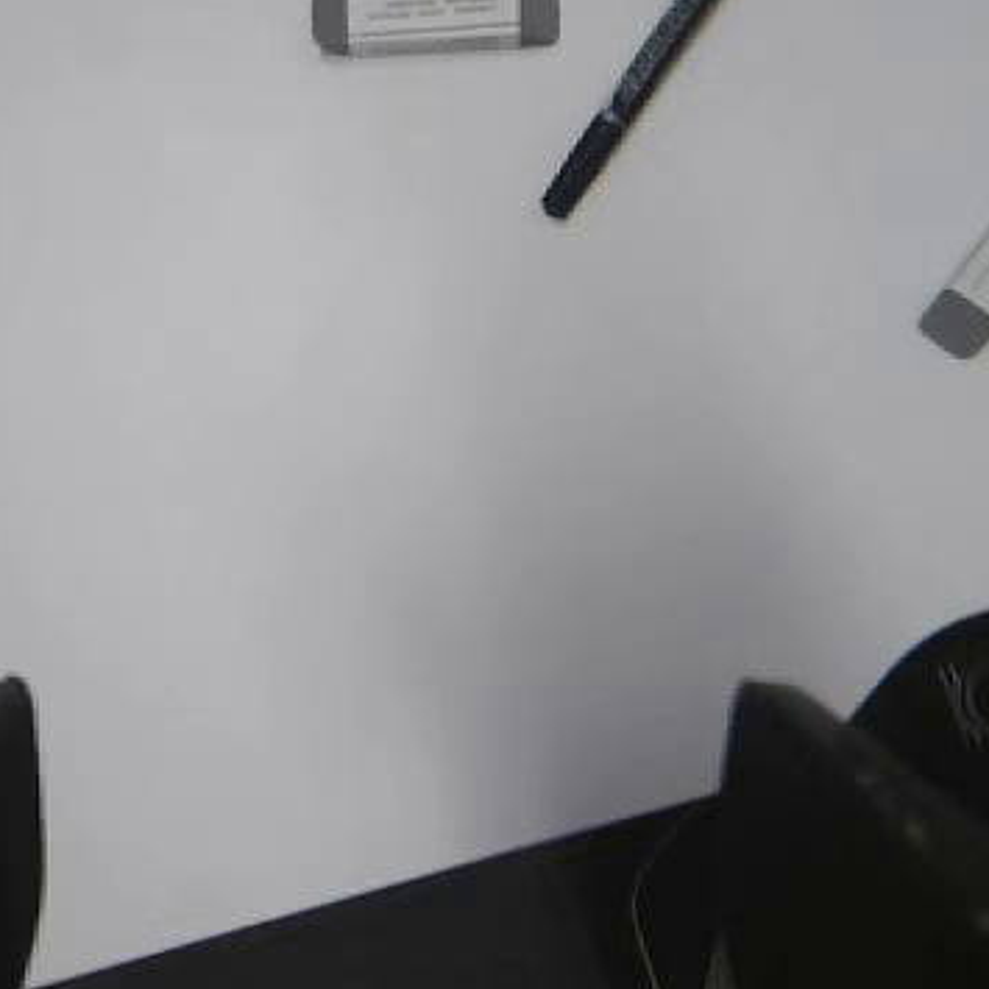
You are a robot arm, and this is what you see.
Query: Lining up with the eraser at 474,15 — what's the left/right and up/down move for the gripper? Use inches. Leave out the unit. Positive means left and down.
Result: -1.2, -1.7
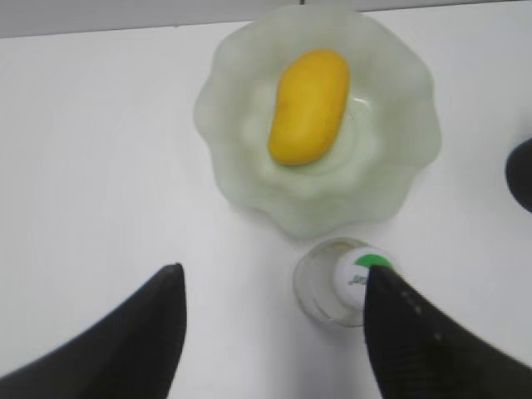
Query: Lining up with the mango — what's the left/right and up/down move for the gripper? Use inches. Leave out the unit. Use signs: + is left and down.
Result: -1.4, -1.0
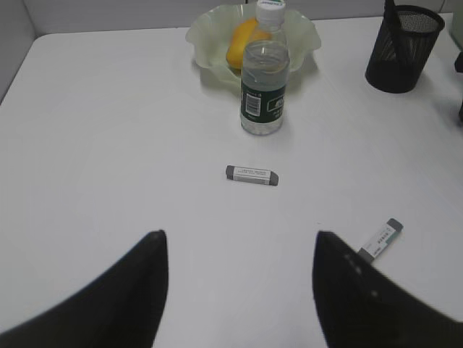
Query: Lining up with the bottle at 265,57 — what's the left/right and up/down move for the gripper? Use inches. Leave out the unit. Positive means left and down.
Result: -1.4, -1.5
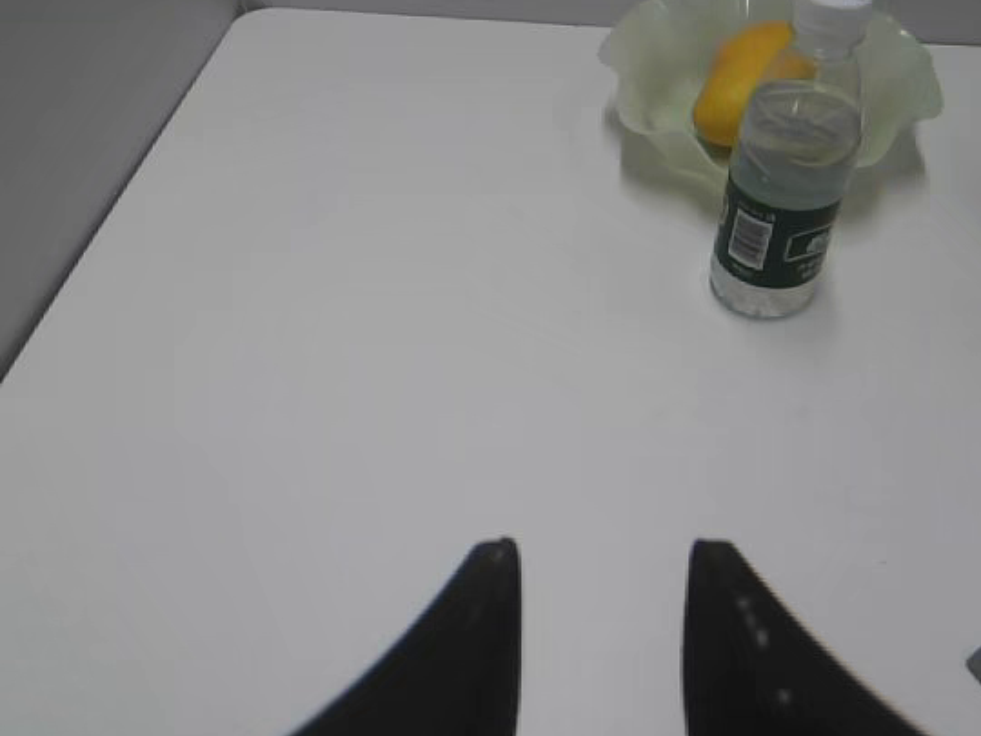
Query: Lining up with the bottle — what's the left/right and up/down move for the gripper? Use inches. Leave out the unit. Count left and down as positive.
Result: -3.6, -0.6
